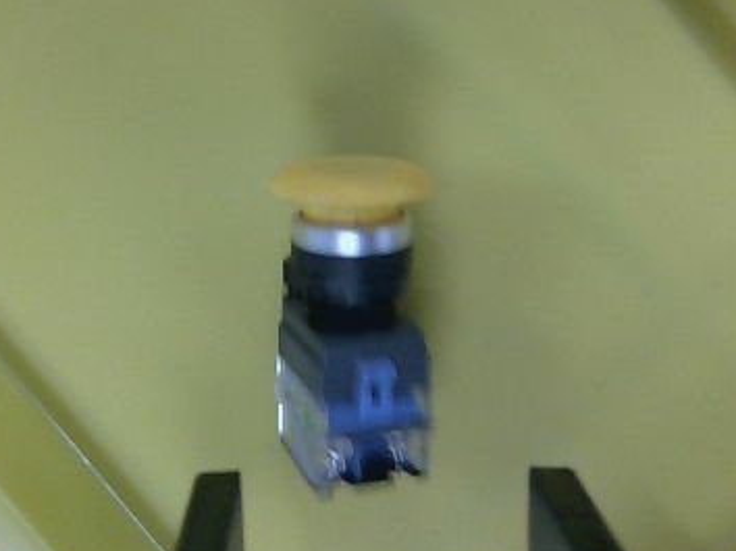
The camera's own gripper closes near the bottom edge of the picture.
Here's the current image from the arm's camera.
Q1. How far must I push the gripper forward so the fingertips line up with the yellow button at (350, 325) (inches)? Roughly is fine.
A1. 3 in ahead.

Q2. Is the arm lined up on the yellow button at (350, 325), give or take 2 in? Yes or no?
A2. Yes

